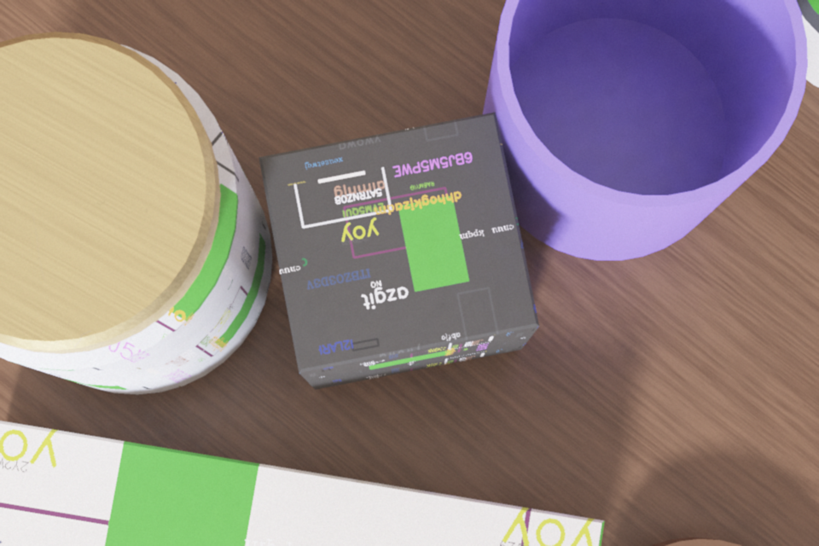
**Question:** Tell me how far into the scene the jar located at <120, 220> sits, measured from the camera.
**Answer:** 0.417 m

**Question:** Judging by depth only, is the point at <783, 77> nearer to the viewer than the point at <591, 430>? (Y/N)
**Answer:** Y

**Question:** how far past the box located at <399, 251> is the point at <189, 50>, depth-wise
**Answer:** 0.090 m

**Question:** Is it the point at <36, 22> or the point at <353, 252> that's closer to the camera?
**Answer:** the point at <353, 252>

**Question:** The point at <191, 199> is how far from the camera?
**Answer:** 0.418 m

